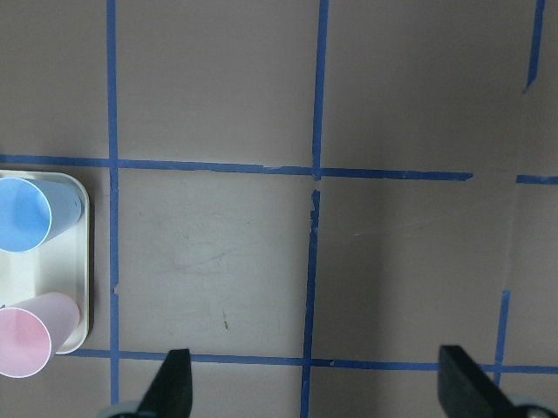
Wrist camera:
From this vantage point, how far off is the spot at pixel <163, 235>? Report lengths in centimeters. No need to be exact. 49 centimeters
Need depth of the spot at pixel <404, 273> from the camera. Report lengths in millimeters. 491 millimeters
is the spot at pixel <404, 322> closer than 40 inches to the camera yes
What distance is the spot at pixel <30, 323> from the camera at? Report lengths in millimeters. 443 millimeters
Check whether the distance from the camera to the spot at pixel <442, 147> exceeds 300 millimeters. yes
